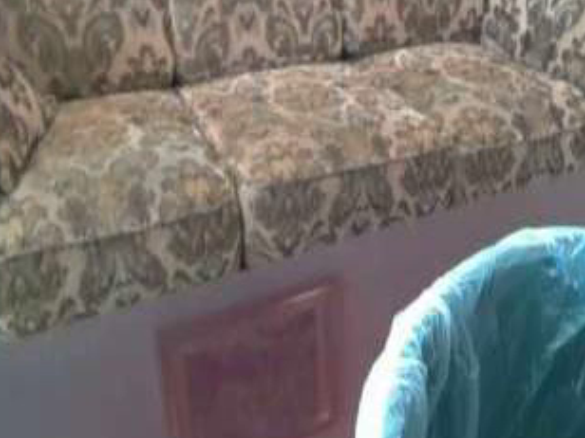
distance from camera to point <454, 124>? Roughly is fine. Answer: 64 in
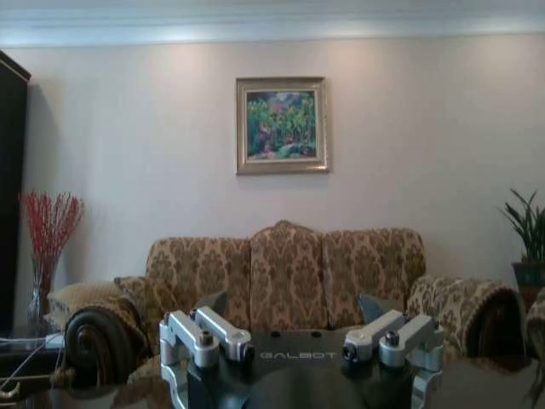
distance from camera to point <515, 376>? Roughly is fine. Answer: 34 in
